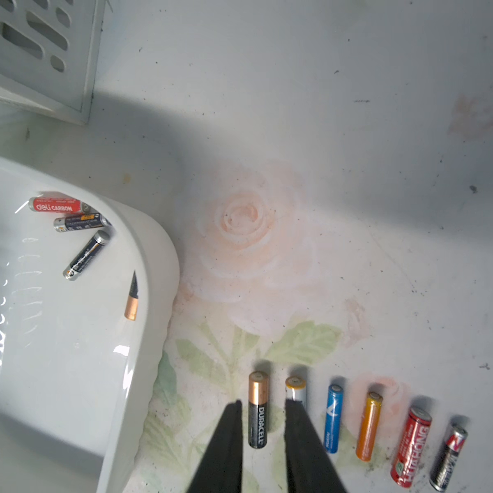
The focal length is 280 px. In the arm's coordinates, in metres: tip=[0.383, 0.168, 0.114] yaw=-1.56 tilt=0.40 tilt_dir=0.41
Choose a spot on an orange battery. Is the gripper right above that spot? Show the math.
Orange battery: pixel (369, 425)
Going straight down, the gripper lands at: (279, 315)
Offset right in the picture ≈ 0.061 m
Offset up in the picture ≈ -0.065 m
Picture right, in the arm's axes = (cos(yaw), sin(yaw)) = (cos(-1.56), sin(-1.56)) = (0.011, -1.000)
Picture up, in the arm's axes = (-sin(yaw), cos(yaw)) = (1.000, 0.011)
Move = offset right * picture right + offset up * picture up = 0.061 * (0.011, -1.000) + (-0.065) * (1.000, 0.011) = (-0.064, -0.062) m
Goal = tip + move = (0.383, 0.168) + (-0.064, -0.062) = (0.319, 0.106) m
Length of the move = sqrt((-0.064)^2 + (-0.062)^2) = 0.089 m
Lined up (within 0.02 m)? 0.089 >= 0.02, so no
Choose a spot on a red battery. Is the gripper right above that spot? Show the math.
Red battery: pixel (40, 204)
Going straight down, the gripper lands at: (279, 315)
Offset right in the picture ≈ -0.174 m
Offset up in the picture ≈ 0.072 m
Picture right, in the arm's axes = (cos(yaw), sin(yaw)) = (cos(-1.56), sin(-1.56)) = (0.011, -1.000)
Picture up, in the arm's axes = (-sin(yaw), cos(yaw)) = (1.000, 0.011)
Move = offset right * picture right + offset up * picture up = -0.174 * (0.011, -1.000) + 0.072 * (1.000, 0.011) = (0.070, 0.175) m
Goal = tip + move = (0.383, 0.168) + (0.070, 0.175) = (0.453, 0.343) m
Length of the move = sqrt(0.070^2 + 0.175^2) = 0.188 m
Lined up (within 0.02 m)? 0.188 >= 0.02, so no
